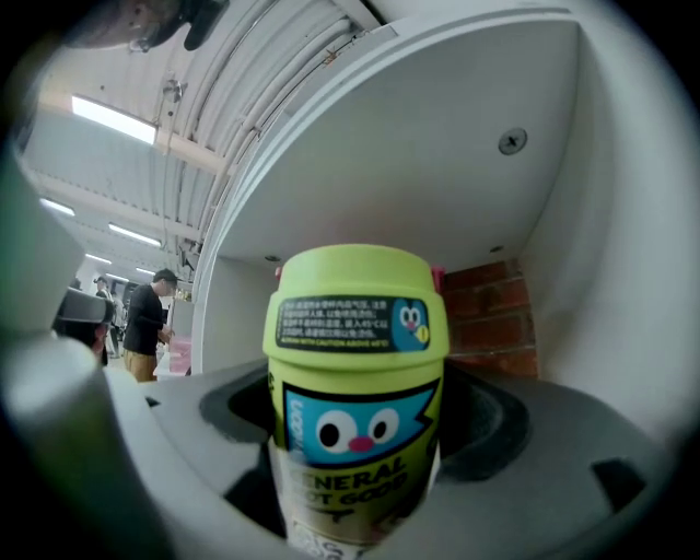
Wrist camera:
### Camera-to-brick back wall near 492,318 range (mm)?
222 mm

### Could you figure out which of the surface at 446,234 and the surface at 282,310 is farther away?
The surface at 446,234

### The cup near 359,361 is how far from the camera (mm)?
62 mm

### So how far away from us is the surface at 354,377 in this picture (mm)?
61 mm

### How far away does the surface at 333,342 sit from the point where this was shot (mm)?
66 mm

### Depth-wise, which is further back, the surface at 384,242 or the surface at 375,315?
The surface at 384,242

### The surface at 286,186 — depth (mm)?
73 mm

